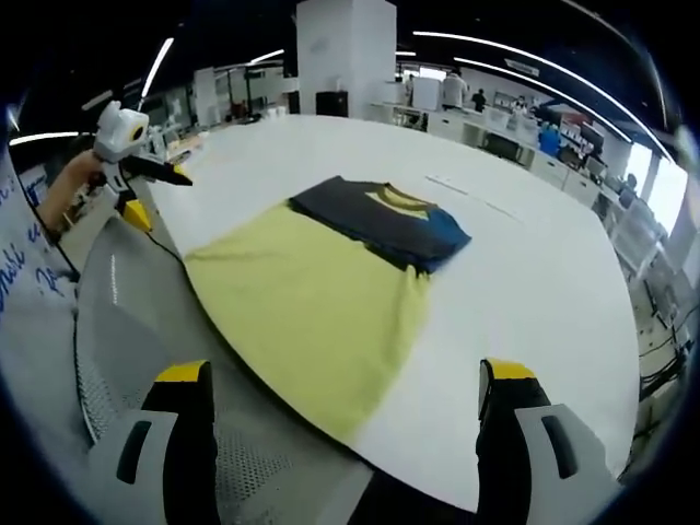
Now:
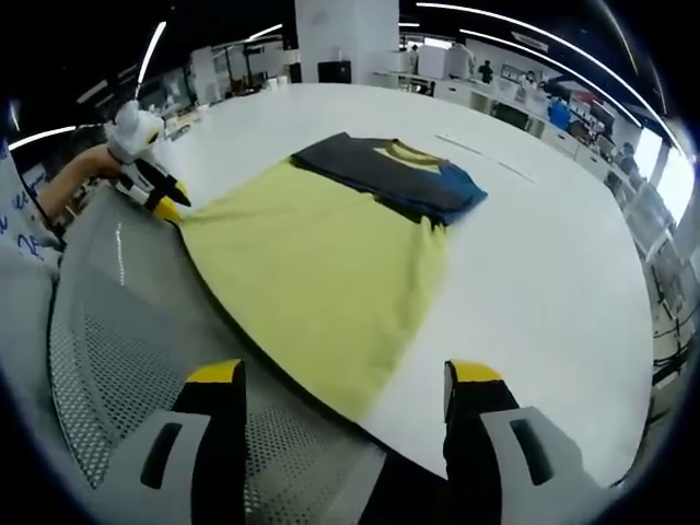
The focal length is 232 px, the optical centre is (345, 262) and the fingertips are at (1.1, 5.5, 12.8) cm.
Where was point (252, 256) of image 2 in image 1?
[253, 298]
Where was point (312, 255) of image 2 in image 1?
[307, 301]
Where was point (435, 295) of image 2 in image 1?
[418, 337]
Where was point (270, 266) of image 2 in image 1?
[270, 309]
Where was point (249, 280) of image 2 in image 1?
[252, 320]
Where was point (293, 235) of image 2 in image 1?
[291, 281]
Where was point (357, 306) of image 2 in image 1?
[347, 348]
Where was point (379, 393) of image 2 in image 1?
[367, 421]
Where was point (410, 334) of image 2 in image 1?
[394, 371]
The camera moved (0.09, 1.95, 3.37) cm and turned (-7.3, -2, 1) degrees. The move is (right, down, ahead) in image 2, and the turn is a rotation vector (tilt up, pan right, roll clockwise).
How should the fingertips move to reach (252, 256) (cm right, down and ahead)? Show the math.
In image 1: (253, 298)
Lens distortion: too large to triangulate
Depth: about 25.2 cm
Right of the camera: about -10.8 cm
Down from the camera: about -0.7 cm
Offset = (right, down, depth) - fingertips = (-10.8, -0.7, 25.2) - (1.1, 5.5, 12.8) = (-11.9, -6.2, 12.4) cm
Would closing now pinch that exact spot? no
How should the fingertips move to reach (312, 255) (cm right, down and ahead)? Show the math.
In image 1: (307, 301)
Lens distortion: small
Without the rotation = (307, 301) rotated by (7.3, 2, -1) degrees = (316, 272)
Shift in y = 272 - 255 = 17 px
Pixels from centre = 272 - 262 = 10 px
Depth = (focal length * move down - pixels from centre * move ahead) / shift = (232 * 1.95 - 10 * 3.37) / 17 = (452.4 - 33.7) / 17 = 418.7 / 17 = 24.6 cm
Right of the camera = (x - centre x) * depth / focal length = (312 - 345) * 24.6 / 232 = -3.5 cm
Down from the camera = (y - centre y) * depth / focal length = (255 - 262) * 24.6 / 232 = -0.7 cm
Offset = (right, down, depth) - fingertips = (-3.5, -0.7, 24.6) - (1.1, 5.5, 12.8) = (-4.6, -6.2, 11.8) cm
Would closing now pinch that exact spot? no
